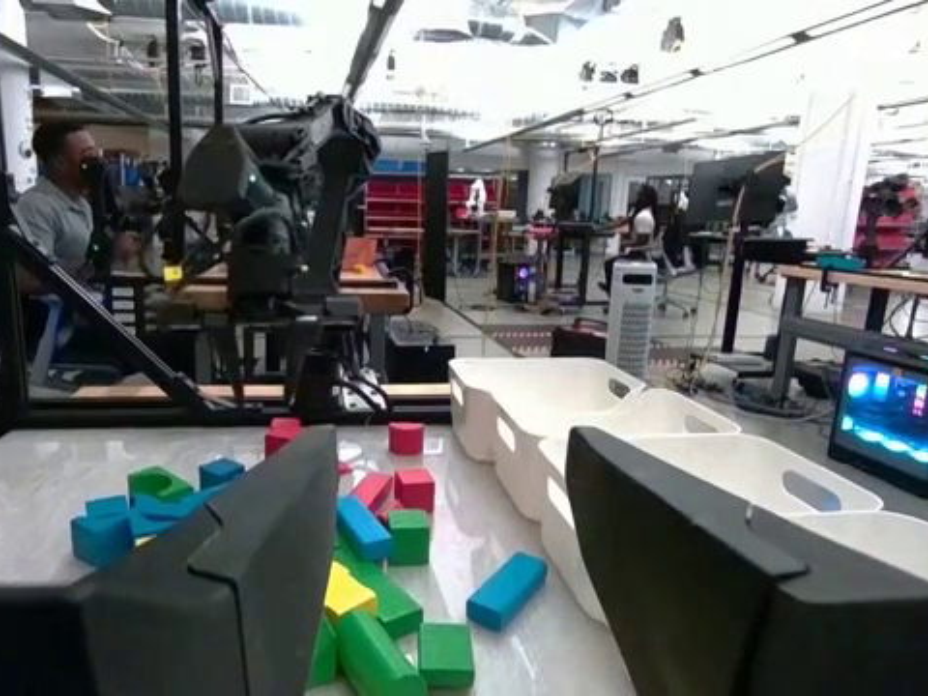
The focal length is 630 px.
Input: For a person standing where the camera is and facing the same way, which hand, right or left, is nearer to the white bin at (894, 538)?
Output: right
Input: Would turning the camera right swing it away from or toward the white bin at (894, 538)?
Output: toward
